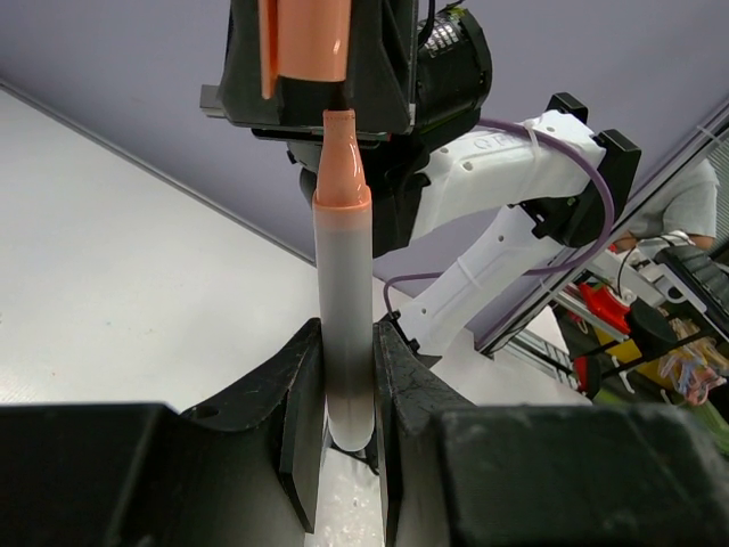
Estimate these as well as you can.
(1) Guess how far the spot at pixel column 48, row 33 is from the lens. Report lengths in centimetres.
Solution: 68.0 cm
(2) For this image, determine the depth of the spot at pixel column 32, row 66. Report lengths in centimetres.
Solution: 71.0 cm
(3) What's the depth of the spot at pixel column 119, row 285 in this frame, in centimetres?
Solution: 53.7 cm
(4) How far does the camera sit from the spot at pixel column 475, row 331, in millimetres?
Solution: 900 mm
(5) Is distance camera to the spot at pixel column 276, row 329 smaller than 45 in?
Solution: Yes
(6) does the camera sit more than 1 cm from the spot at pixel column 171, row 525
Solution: Yes
